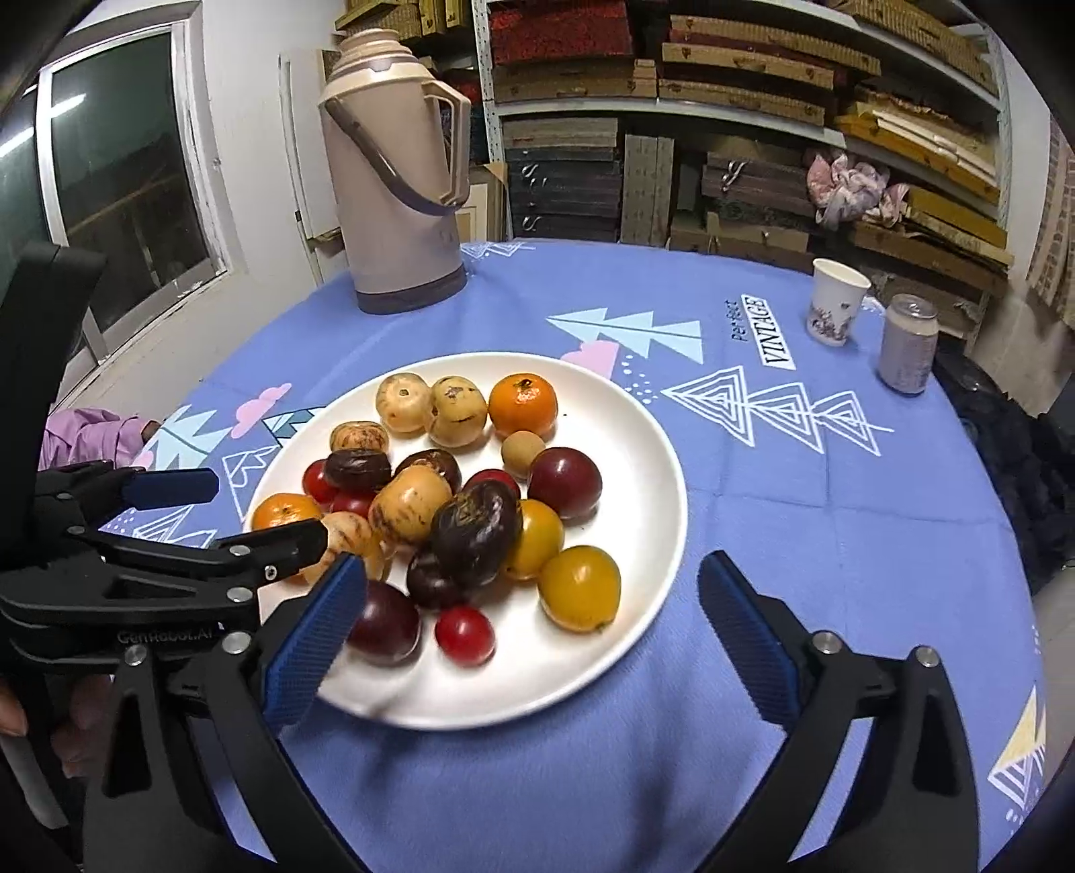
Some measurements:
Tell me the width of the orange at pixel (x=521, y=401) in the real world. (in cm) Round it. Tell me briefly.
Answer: Around 4 cm across.
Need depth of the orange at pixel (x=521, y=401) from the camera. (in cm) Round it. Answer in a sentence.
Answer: The orange at pixel (x=521, y=401) sits about 25 cm away.
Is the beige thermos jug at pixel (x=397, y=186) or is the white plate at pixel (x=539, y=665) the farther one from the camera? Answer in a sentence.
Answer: The beige thermos jug is further.
